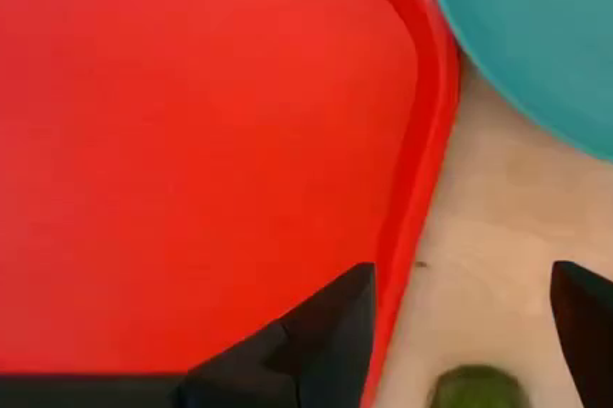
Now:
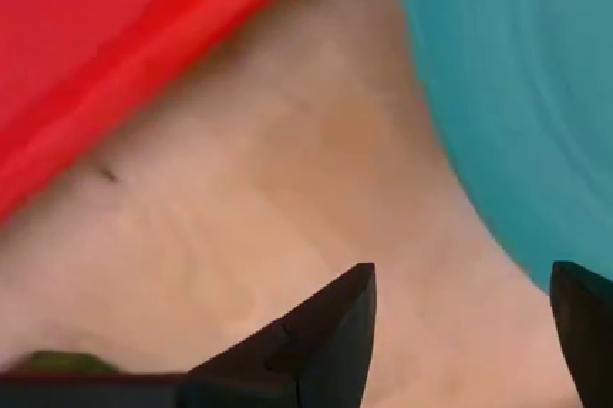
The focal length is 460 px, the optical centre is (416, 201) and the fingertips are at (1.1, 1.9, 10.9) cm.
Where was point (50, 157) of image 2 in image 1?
[401, 268]
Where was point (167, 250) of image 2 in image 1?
[468, 285]
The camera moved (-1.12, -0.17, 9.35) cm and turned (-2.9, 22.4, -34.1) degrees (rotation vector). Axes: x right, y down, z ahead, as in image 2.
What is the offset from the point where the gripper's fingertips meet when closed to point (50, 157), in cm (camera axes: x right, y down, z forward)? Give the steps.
Match in image 1: (401, 268)
Lens distortion: small
Corrected for the turn = (401, 268) rotated by (2.9, -22.4, 34.1) degrees = (187, 173)
Shift in x = 187 - 50 = 137 px
Pixels from centre = 187 - 416 = -229 px
Depth = (focal length * move right - pixels from centre * move ahead) / shift = (460 * (-1.12) - (-229) * 9.35) / 137 = (-515.2 - (-2141.15)) / 137 = 1625.95 / 137 = 11.9 cm
Right of the camera = (x - centre x) * depth / focal length = (50 - 416) * 11.9 / 460 = -9.5 cm
Down from the camera = (y - centre y) * depth / focal length = (157 - 201) * 11.9 / 460 = -1.1 cm
Offset = (right, down, depth) - fingertips = (-9.5, -1.1, 11.9) - (1.1, 1.9, 10.9) = (-10.6, -3.0, 1.0) cm
Would closing now pinch that exact spot? no
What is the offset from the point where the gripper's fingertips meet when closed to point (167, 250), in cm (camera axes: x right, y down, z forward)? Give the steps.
Match in image 1: (468, 285)
Lens distortion: small
Corrected for the turn = (468, 285) rotated by (2.9, -22.4, 34.1) degrees = (243, 227)
Shift in x = 243 - 167 = 76 px
Pixels from centre = 243 - 416 = -173 px
Depth = (focal length * move right - pixels from centre * move ahead) / shift = (460 * (-1.12) - (-173) * 9.35) / 76 = (-515.2 - (-1617.55)) / 76 = 1102.35 / 76 = 14.5 cm
Right of the camera ≈ -8.0 cm
Down from the camera ≈ 1.6 cm
Offset = (right, down, depth) - fingertips = (-8.0, 1.6, 14.5) - (1.1, 1.9, 10.9) = (-9.1, -0.3, 3.6) cm
Would closing now pinch that exact spot? no
